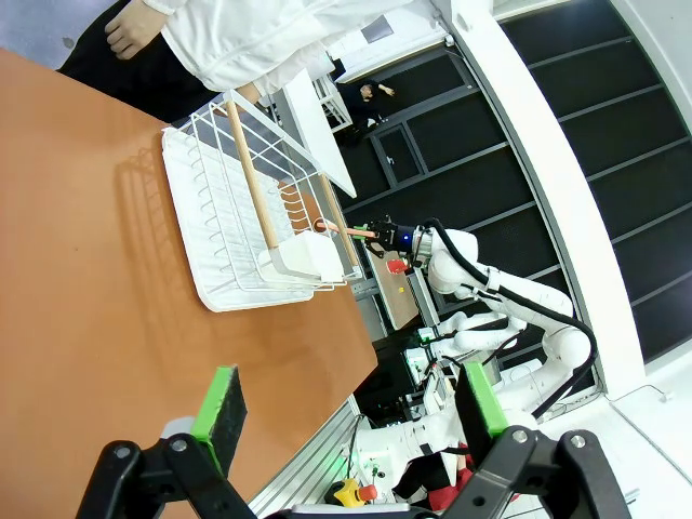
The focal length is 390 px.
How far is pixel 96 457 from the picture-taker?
0.863 feet

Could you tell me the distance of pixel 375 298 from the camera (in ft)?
7.20

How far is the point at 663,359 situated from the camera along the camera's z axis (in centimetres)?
272.0

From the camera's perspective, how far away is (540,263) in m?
3.27

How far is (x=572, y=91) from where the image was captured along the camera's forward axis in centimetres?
302.2

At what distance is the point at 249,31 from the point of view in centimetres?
63.2

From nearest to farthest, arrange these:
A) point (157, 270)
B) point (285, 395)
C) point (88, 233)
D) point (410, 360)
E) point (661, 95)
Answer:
point (88, 233)
point (157, 270)
point (285, 395)
point (410, 360)
point (661, 95)

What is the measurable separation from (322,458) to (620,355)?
3.23 m

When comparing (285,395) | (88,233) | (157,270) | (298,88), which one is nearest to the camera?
(88,233)

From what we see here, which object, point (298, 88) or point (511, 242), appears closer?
point (298, 88)

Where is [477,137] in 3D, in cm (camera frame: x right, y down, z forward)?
(123.5, -119.6, 341.3)

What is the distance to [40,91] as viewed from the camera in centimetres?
32.4

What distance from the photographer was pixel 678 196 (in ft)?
8.91

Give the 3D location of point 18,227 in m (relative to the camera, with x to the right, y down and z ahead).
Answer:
(-0.301, -0.035, 0.270)

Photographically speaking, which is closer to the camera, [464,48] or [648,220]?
[648,220]

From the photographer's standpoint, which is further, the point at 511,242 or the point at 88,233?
the point at 511,242

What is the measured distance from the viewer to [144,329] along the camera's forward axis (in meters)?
0.39

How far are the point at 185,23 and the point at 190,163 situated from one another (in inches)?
11.24

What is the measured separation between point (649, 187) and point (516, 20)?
2.10 metres

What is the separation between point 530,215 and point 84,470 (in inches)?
143.13

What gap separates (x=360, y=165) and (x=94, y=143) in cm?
345.5

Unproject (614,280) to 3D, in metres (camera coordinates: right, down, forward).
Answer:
(2.352, 0.133, 2.870)

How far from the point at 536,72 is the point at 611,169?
1144 millimetres
